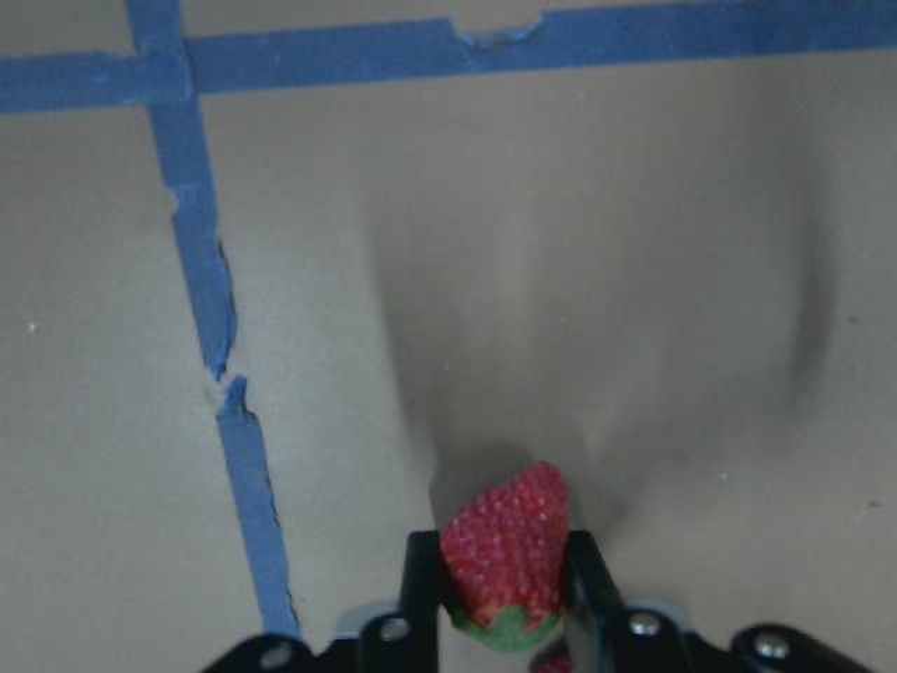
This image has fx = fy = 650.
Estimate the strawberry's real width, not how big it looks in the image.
I'd say 28 millimeters.
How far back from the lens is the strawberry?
The camera is 138 millimeters from the strawberry.
